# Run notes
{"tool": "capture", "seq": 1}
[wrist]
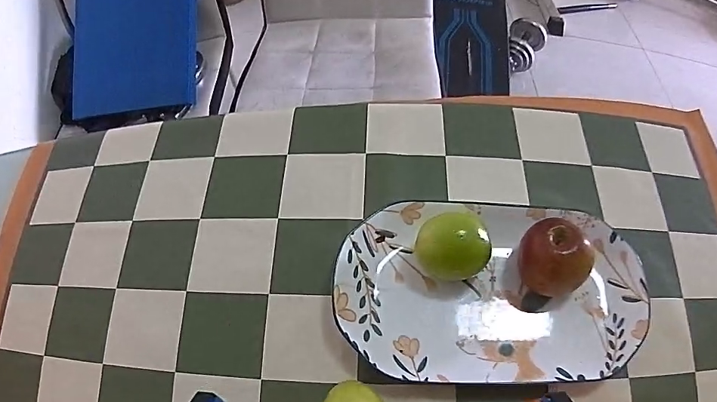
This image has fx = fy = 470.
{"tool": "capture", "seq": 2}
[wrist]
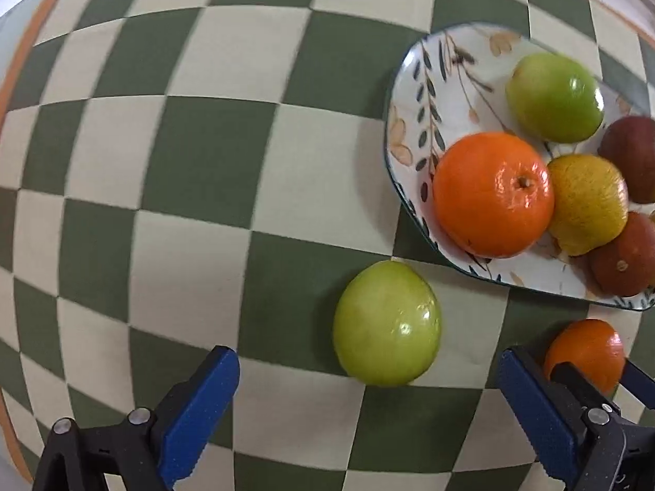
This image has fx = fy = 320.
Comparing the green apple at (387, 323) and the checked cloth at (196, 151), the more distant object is the checked cloth.
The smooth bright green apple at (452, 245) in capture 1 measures 6 centimetres across.
